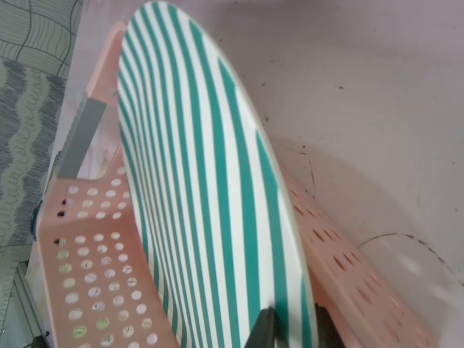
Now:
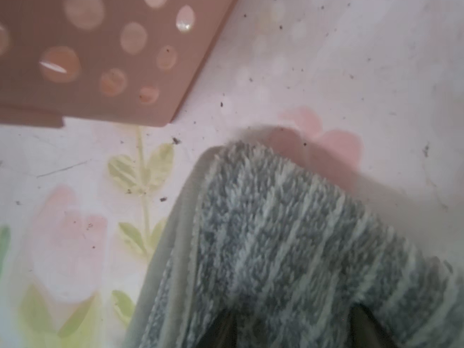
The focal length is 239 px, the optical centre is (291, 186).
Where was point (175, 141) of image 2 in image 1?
out of view
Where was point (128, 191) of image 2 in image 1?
out of view
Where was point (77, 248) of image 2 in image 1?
out of view
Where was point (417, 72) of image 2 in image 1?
out of view
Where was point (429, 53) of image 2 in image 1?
out of view
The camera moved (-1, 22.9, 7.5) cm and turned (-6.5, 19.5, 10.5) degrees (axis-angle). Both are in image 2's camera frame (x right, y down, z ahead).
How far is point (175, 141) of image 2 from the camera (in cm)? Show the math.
In image 1: out of view, so can't triangulate
Depth ≈ 11.8 cm
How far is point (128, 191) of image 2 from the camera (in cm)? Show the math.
In image 1: out of view, so can't triangulate
Depth ≈ 12.7 cm
